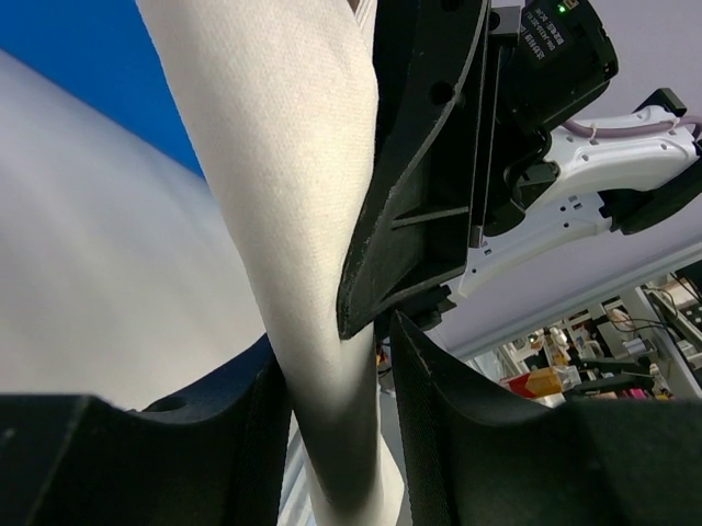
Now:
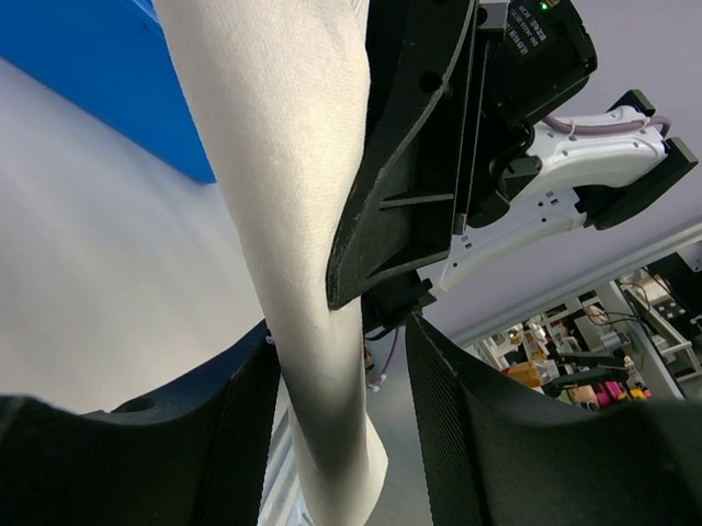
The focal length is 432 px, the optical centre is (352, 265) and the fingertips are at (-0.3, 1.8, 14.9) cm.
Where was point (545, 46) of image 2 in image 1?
[563, 50]
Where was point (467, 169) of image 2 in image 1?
[482, 181]
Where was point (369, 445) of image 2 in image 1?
[383, 475]
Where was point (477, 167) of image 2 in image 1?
[492, 176]
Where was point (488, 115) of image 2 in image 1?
[503, 121]
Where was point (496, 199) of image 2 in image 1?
[510, 208]
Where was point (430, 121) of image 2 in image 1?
[442, 133]
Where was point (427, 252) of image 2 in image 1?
[442, 269]
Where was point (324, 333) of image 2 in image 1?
[335, 367]
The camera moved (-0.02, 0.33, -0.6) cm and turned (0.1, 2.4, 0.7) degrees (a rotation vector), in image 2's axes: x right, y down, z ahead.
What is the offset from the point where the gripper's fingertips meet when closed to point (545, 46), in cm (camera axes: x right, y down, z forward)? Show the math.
Match in image 1: (563, 50)
Lens distortion: small
Corrected for the turn = (563, 50) rotated by (-0.1, -2.4, -0.7) degrees = (538, 53)
Shift in x = 538 - 545 = -7 px, too small to triangulate
Depth by eye ≈ 21.5 cm
Right of the camera ≈ 9.8 cm
Down from the camera ≈ -11.0 cm
Offset = (right, down, depth) - fingertips = (9.8, -11.0, 21.5) - (-0.3, 1.8, 14.9) = (10.1, -12.8, 6.6) cm
Would closing now pinch that exact spot? no
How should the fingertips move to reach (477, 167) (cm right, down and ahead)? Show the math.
Match in image 1: (492, 176)
Lens distortion: small
Corrected for the turn = (492, 176) rotated by (-0.1, -2.4, -0.7) degrees = (471, 176)
Shift in y = 176 - 167 = 9 px, too small to triangulate
Depth by eye ≈ 28.8 cm
Right of the camera = (x - centre x) × depth / focal length = (477 - 352) × 28.8 / 432 = 8.3 cm
Down from the camera = (y - centre y) × depth / focal length = (167 - 265) × 28.8 / 432 = -6.5 cm
Offset = (right, down, depth) - fingertips = (8.3, -6.5, 28.8) - (-0.3, 1.8, 14.9) = (8.6, -8.3, 13.9) cm
Would closing now pinch that exact spot? no
